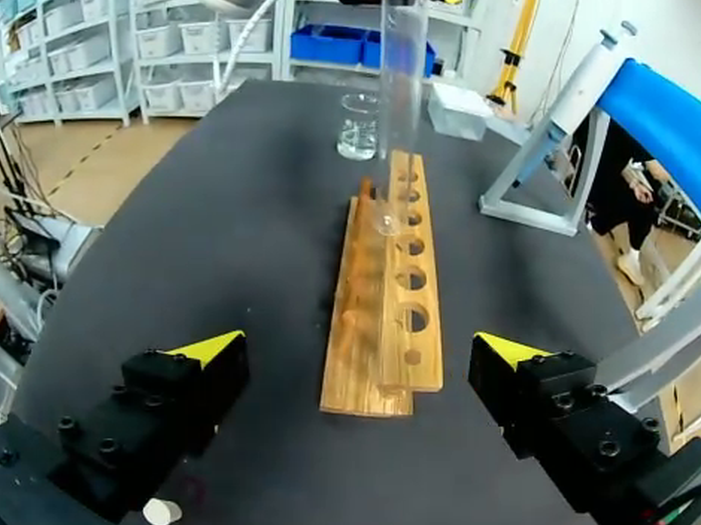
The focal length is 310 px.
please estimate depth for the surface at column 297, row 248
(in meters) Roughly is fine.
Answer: 0.33 meters
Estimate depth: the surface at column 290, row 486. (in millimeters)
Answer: 179 millimeters
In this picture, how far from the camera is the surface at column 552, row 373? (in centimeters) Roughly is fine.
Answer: 7 centimeters
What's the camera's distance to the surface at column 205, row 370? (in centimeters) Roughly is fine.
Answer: 8 centimeters
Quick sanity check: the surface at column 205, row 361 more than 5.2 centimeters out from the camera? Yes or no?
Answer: yes
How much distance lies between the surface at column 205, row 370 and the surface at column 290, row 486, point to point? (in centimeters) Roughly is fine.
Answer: 16 centimeters
